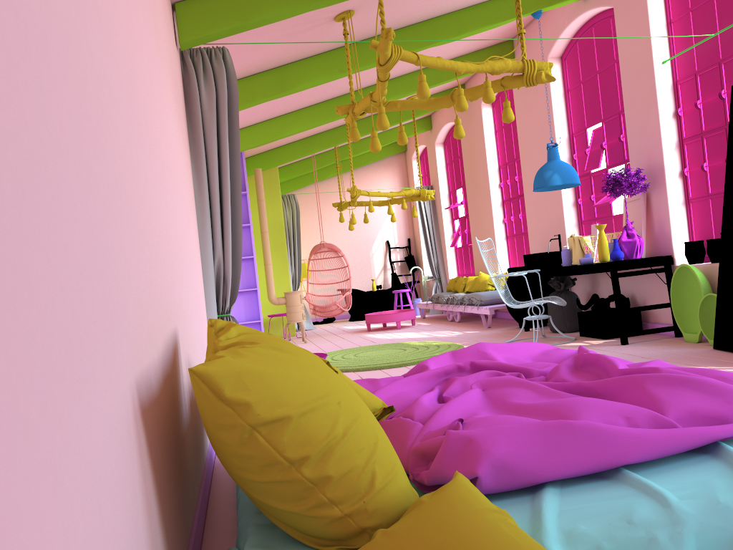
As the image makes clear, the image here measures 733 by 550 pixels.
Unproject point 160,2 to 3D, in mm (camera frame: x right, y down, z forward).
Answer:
(-1109, -1507, 3420)

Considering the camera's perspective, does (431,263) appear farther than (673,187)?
Yes

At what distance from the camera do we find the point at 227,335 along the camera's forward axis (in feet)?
6.60

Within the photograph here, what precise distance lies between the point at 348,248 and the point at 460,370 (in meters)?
12.1

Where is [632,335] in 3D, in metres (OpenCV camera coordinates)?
(2.58, 0.52, 6.16)

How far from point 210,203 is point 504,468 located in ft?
11.3

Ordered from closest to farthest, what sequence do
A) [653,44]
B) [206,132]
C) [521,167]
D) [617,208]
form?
[206,132], [653,44], [521,167], [617,208]

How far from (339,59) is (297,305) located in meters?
4.38

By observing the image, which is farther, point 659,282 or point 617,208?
point 617,208

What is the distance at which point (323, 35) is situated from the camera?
6.10 m

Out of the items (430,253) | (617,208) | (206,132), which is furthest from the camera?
(617,208)

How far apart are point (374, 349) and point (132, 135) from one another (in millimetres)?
6031

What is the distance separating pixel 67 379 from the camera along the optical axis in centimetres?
91

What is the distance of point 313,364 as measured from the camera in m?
1.83

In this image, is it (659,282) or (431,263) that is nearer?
(659,282)

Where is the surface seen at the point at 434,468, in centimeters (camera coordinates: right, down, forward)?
(20, 55, 189)

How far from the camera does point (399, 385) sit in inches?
111

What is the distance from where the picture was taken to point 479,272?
37.6 feet

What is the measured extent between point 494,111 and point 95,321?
33.6 feet

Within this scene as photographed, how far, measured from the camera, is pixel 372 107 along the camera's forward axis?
226 inches

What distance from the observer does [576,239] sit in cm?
722

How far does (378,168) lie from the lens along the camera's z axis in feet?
49.8

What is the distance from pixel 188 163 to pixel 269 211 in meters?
7.14
